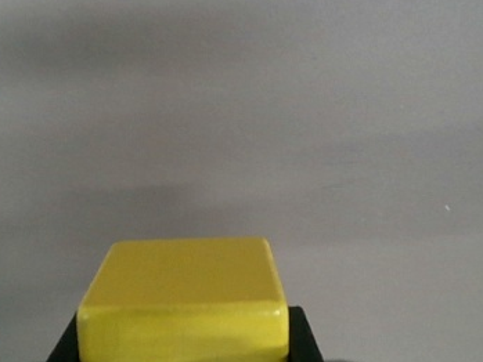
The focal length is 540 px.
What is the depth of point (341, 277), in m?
0.267
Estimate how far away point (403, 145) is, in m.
0.248
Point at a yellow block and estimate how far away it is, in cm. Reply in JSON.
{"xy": [181, 315], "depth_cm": 12.1}
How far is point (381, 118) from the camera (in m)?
0.243
